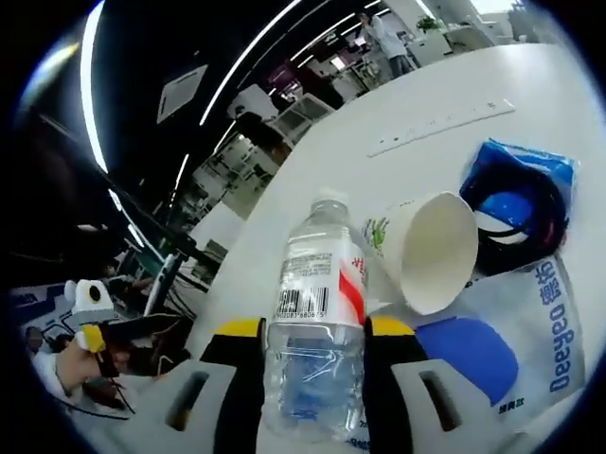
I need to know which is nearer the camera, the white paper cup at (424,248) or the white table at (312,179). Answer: white paper cup
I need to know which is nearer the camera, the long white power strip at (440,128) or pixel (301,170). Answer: long white power strip at (440,128)
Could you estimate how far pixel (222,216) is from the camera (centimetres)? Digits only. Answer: 189.9
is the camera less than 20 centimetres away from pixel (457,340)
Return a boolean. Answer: True
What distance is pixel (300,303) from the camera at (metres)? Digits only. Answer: 0.089
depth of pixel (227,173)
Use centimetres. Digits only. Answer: 478.6
